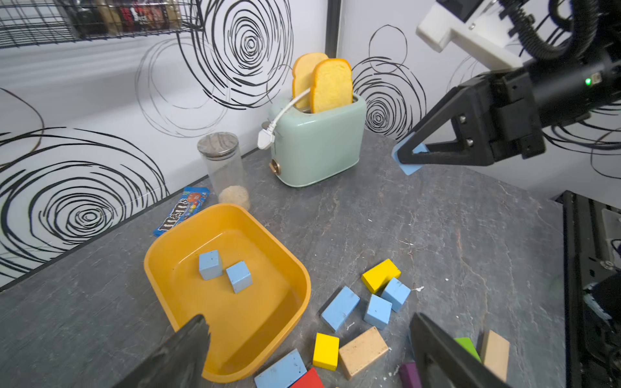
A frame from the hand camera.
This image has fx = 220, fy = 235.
If the blue block @ <341, 306> and the light-blue cube @ <238, 272> were swept rightward together in the camera's view, which of the light-blue cube @ <238, 272> or the blue block @ <341, 306> would be at the back, liable to be bumped from behind?
Answer:
the light-blue cube
If the arm on the image's left takes whichever of the two is further left, which does it take, the light-blue cube @ <238, 272> or the blue brick @ <378, 310>?
Answer:
the light-blue cube
If I rotate the picture 270 degrees clockwise, is the gripper below or above the blue block @ <341, 306>?
Answer:
below
